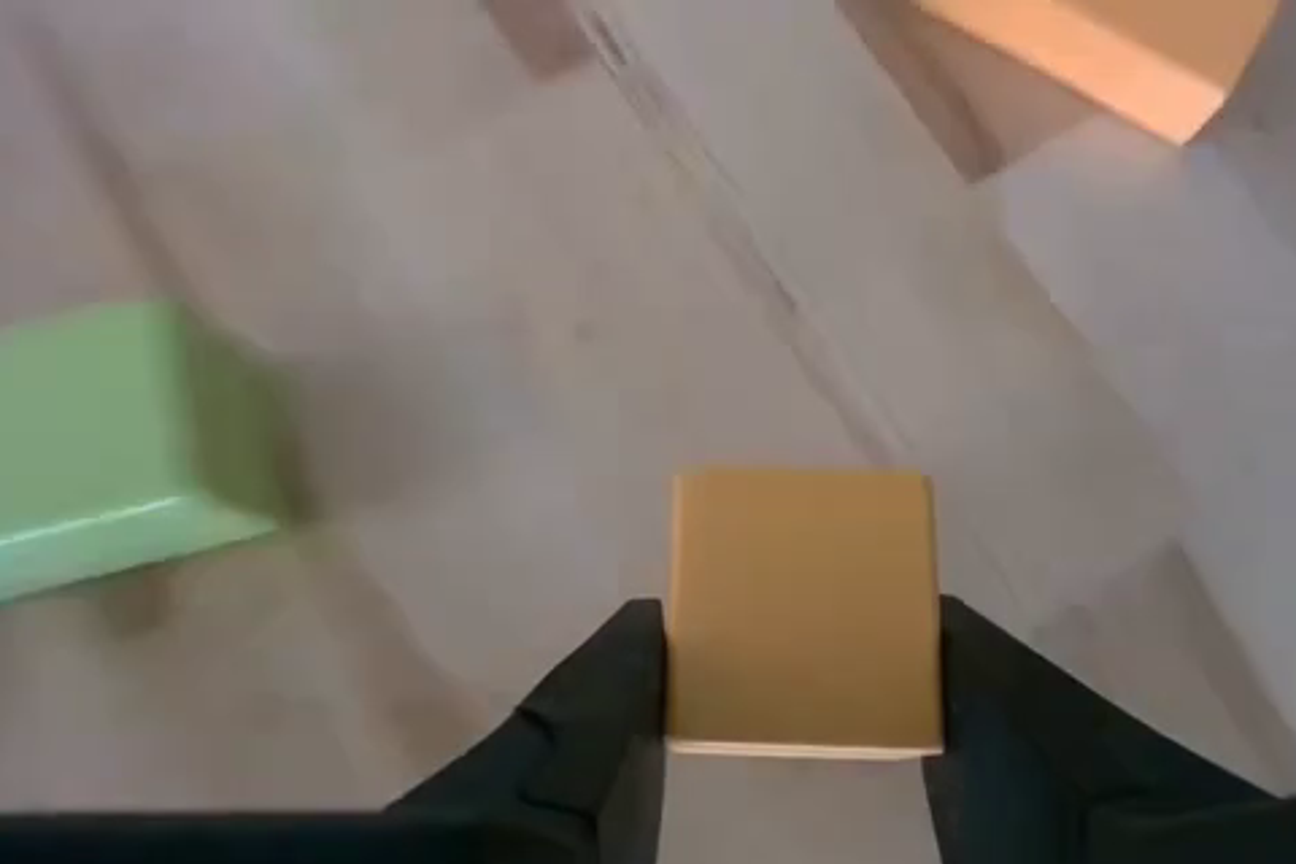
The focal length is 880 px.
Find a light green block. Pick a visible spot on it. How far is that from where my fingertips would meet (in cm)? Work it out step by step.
Where the fingertips would meet: at (791, 647), depth ~ 11.0 cm
Light green block: at (28, 484), depth ~ 11.3 cm
Forward = object depth - fingertip depth = 11.3 - 11.0 = 0.3 cm
Right of the fingertips ~ -9.9 cm
Down from the fingertips ~ -2.0 cm
Distance = sqrt(forward**2 + right**2 + down**2) = sqrt(0.3**2 + (-9.9)**2 + (-2.0)**2) = 10.1 cm
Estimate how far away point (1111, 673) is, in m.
0.141
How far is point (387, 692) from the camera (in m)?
0.137
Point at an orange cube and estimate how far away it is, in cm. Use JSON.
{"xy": [803, 608], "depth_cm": 9.6}
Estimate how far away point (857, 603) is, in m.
0.097
